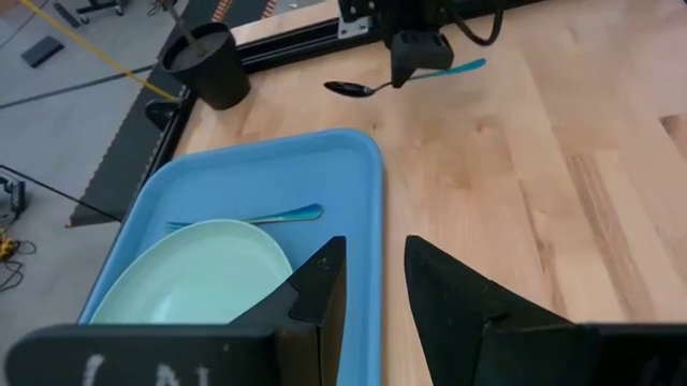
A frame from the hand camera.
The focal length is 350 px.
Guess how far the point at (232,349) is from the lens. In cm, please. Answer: Its depth is about 3.5 centimetres.
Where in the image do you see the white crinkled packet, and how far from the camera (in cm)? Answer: The camera can't see the white crinkled packet from here.
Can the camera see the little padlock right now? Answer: Nope
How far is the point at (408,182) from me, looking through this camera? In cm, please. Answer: The point at (408,182) sits about 39.3 centimetres away.
